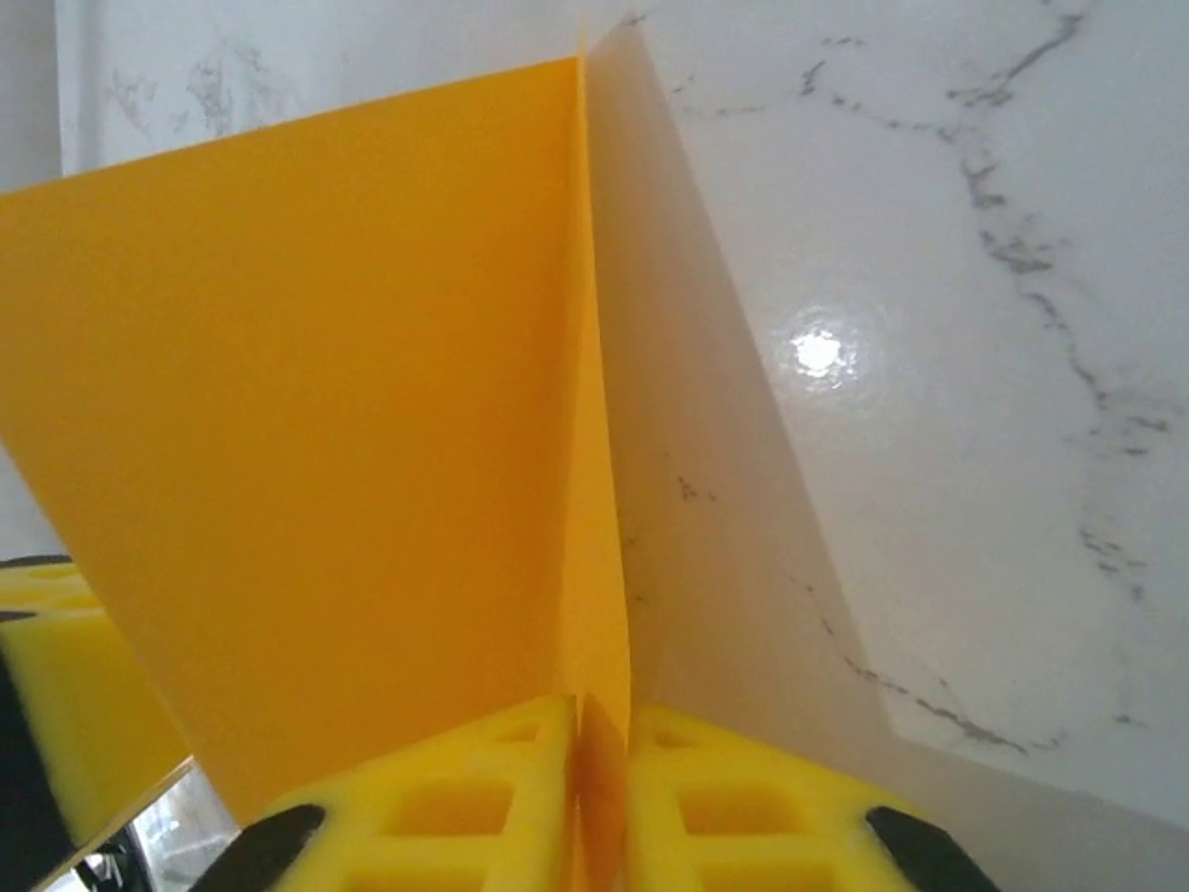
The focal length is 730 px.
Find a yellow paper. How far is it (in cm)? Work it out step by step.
Position in the image: (303, 417)
Edges: (31, 481), (606, 434)
Size in the image = sqrt((606 - 31)^2 + (481 - 434)^2) = 577 px
Real size: about 7.7 cm
Distance from the camera = focal length * real size / size in the image = 730 * 7.7 / 577 = 9.7 cm
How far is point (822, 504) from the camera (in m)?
0.085
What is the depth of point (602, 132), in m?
0.106
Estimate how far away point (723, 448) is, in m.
0.094
